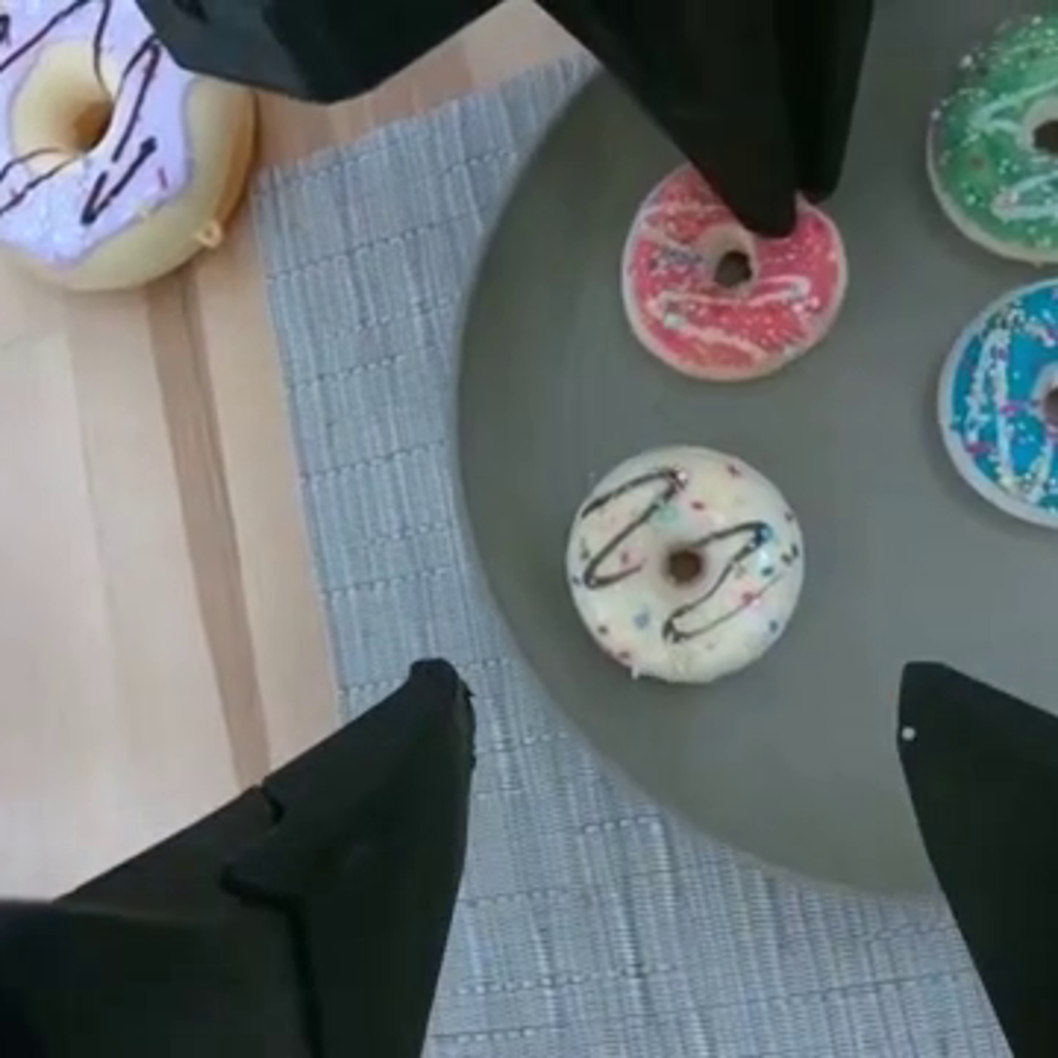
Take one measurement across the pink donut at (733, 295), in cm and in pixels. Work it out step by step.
Actual size ≈ 4.6 cm
Edges: (627, 251), (835, 316)
Apparent size = √((835 − 627)² + (316 − 251)²) = 218 px
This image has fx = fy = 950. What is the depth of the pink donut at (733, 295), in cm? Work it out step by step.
Depth = focal length × actual size ÷ apparent size = 950 × 4.6 ÷ 218 = 20.0 cm
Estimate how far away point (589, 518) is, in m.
0.204
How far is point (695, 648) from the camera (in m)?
0.198
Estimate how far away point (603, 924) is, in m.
0.219
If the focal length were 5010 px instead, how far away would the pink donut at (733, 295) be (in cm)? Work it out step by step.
Depth = focal length × actual size ÷ apparent size = 5010 × 4.6 ÷ 218 = 105.7 cm
